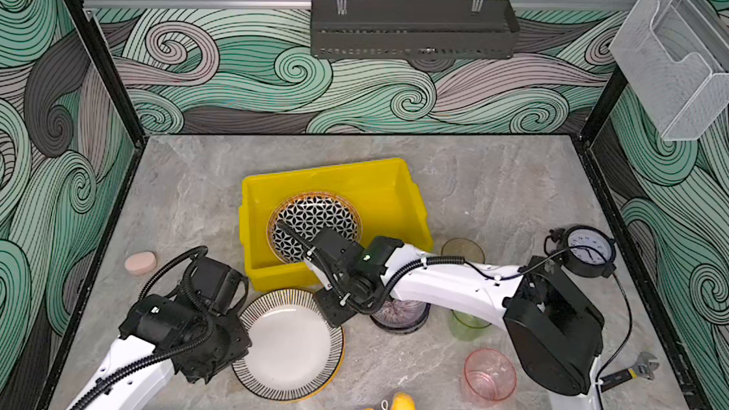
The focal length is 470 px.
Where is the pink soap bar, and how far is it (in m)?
(134, 265), 0.979 m
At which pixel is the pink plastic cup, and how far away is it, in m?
(488, 380), 0.837 m
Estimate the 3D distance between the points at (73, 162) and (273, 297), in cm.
51.0
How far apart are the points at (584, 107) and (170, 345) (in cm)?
111.9
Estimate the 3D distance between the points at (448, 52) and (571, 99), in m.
0.459
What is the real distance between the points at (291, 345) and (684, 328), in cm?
77.3
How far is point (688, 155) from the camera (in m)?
0.926
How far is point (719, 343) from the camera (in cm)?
85.4
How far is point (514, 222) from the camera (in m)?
1.065
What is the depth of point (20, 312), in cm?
82.9
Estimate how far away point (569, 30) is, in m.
1.045
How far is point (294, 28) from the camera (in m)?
1.042
